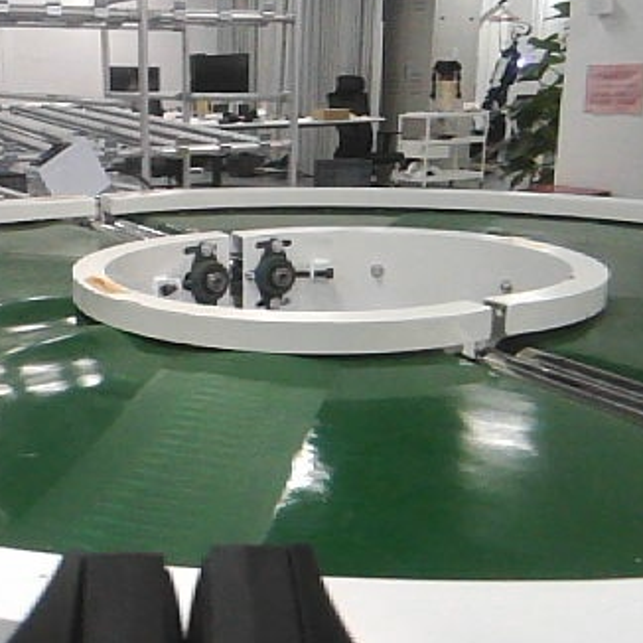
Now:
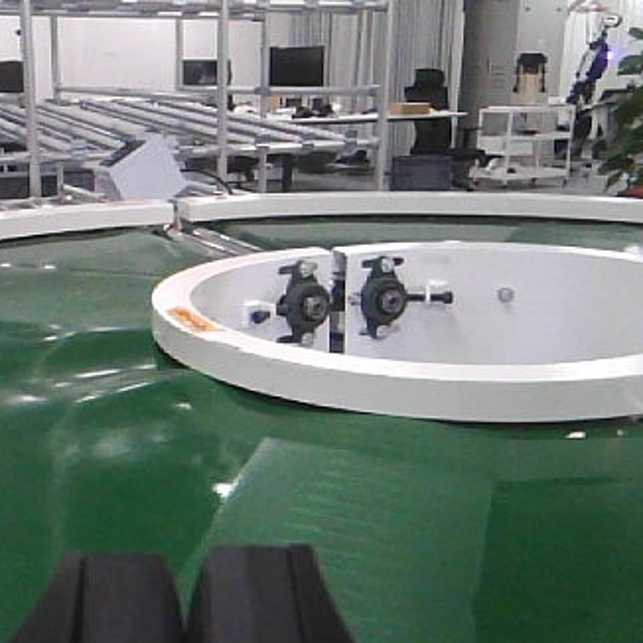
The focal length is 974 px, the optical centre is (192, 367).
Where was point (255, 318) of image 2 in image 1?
[163, 291]
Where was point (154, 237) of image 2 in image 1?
[80, 228]
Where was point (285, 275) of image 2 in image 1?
[189, 254]
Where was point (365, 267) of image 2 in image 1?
[259, 248]
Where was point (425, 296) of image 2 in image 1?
[310, 273]
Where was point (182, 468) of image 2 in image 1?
[91, 392]
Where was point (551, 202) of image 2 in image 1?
[430, 195]
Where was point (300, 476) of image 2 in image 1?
[183, 395]
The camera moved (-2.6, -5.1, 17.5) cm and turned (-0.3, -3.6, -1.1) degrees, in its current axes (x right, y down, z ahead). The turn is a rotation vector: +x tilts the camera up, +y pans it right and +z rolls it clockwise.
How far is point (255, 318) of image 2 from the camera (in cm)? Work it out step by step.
Match in image 1: (163, 291)
Lens distortion: small
With the camera's turn undone = (163, 291) rotated by (0.3, 3.6, 1.1) degrees = (226, 286)
Parallax in y = 286 − 318 = -32 px
Pixels from centre = 286 − 367 = -81 px
Depth = (focal length × move down − pixels from centre × move ahead) ÷ parallax = (974 × (-5.1) − (-81) × 17.5) ÷ (-32) = (-4967.4 − (-1417.5)) ÷ (-32) = -3549.9 ÷ (-32) = 110.9 cm
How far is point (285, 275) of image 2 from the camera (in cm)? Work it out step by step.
Match in image 1: (189, 254)
Lens distortion: small
With the camera's turn undone = (189, 254) rotated by (0.3, 3.6, 1.1) degrees = (253, 249)
Parallax in x = 253 − 285 = -32 px
Pixels from centre = 253 − 192 = 61 px
Depth = (focal length × move right − pixels from centre × move ahead) ÷ parallax = (974 × (-2.6) − 61 × 17.5) ÷ (-32) = (-2532.4 − 1067.5) ÷ (-32) = -3599.9 ÷ (-32) = 112.5 cm
